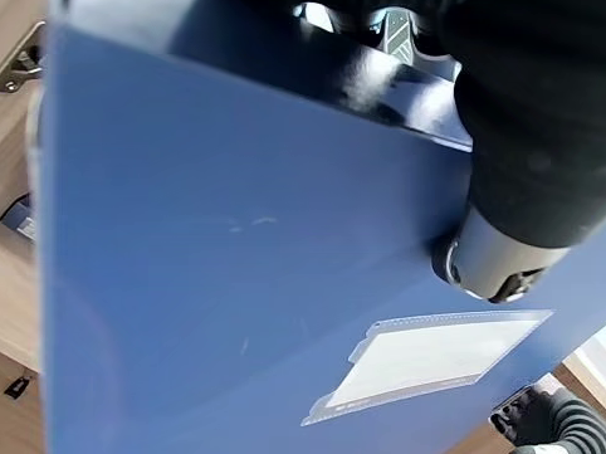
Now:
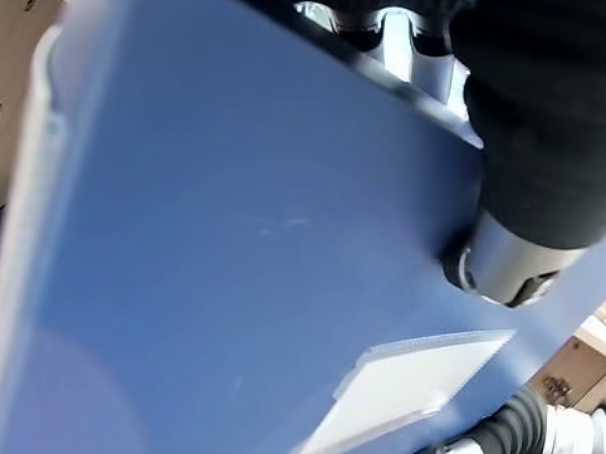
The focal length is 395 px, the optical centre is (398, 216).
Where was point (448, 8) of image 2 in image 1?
on the gripper
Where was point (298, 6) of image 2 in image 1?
on the gripper
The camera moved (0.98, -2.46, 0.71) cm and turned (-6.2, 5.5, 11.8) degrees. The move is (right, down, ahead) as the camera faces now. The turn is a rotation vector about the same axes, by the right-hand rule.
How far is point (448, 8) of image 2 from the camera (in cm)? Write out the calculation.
Same point in image 1: it moves with the camera, so can't triangulate
Estimated depth ≈ 7.5 cm
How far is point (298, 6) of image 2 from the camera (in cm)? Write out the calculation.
Same point in image 1: it moves with the camera, so can't triangulate
Estimated depth ≈ 7.4 cm
